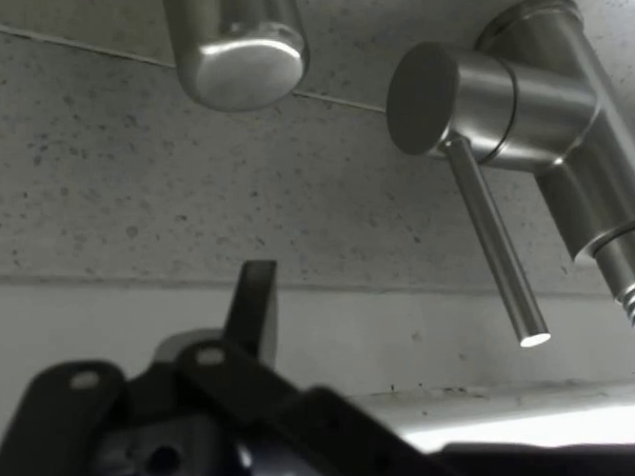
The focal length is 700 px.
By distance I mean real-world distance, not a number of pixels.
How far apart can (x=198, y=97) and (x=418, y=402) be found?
125 mm

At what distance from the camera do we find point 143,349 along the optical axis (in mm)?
228

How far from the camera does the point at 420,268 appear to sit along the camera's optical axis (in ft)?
1.028

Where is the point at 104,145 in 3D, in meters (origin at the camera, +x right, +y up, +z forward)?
(-0.078, 0.034, 0.255)

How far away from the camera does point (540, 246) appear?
0.366 meters

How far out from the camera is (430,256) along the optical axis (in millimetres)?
320

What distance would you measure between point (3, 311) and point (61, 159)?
0.195 ft

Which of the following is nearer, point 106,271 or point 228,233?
point 106,271

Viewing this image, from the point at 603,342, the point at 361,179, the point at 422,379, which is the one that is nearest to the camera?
the point at 422,379

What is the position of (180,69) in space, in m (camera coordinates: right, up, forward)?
(-0.042, 0.052, 0.211)

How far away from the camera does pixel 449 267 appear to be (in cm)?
32.3

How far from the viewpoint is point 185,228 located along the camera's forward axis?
0.843 ft

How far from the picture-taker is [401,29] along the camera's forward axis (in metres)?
0.309

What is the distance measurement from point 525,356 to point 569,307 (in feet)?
0.174

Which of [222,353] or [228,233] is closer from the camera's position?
[222,353]

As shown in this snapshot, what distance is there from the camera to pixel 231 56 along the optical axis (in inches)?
8.07

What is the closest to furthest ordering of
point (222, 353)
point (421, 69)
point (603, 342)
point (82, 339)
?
point (222, 353) → point (82, 339) → point (421, 69) → point (603, 342)

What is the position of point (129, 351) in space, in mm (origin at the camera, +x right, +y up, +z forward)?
(-60, -36, 225)

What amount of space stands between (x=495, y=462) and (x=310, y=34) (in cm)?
23.8

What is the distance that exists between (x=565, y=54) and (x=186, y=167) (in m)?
0.173

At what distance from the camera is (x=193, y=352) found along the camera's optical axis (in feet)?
0.374

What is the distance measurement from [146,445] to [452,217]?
250 mm

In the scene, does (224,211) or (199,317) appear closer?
(199,317)
